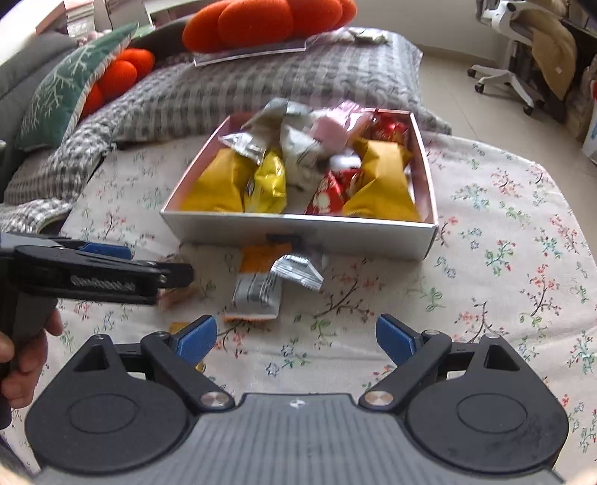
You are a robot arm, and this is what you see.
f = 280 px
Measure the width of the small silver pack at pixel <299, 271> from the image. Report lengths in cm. about 2.2 centimetres
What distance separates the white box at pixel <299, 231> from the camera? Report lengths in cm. about 22.7 centimetres
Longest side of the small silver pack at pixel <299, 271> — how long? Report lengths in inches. about 1.5 inches
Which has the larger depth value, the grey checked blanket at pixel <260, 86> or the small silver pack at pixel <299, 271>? the grey checked blanket
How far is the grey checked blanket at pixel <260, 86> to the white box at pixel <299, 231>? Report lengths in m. about 0.277 metres
